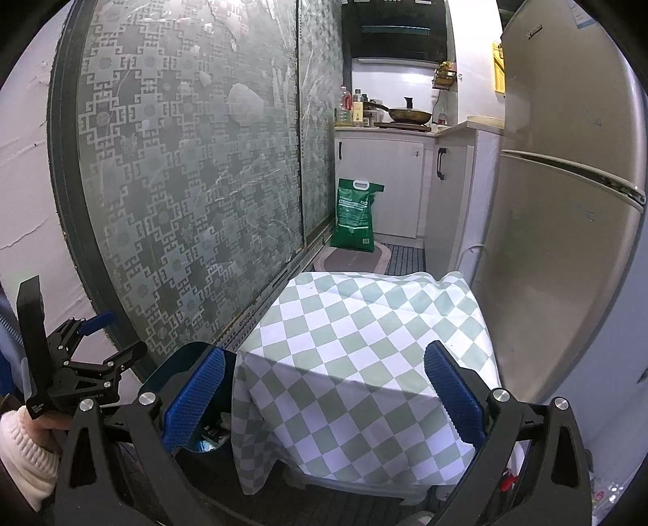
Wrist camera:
Input: How far does the point at (x=525, y=249) lie from the point of view of this shot?
a) 8 cm
b) 30 cm
c) 15 cm
Output: b
Input: How far does the point at (x=450, y=428) lie from the point of view of this shot?
a) 19 cm
b) 36 cm
Output: a
Input: How far does the point at (x=192, y=175) lie from the point of view of this shot?
a) 23 cm
b) 50 cm
Output: b
Input: How far does the point at (x=227, y=183) lie from the point of view of this shot?
a) 41 cm
b) 140 cm
c) 93 cm
d) 62 cm
Output: d
Input: How far does the point at (x=498, y=215) lie from the point of view of this shot?
a) 14 cm
b) 42 cm
c) 24 cm
Output: b
Input: How far does the point at (x=490, y=98) lie from the point of view of this shot?
a) 21 cm
b) 89 cm
c) 10 cm
d) 43 cm
Output: b
Input: Now find how far the point at (x=498, y=215) is from the point at (x=350, y=176).
a) 181 cm
b) 290 cm
c) 113 cm
Output: c
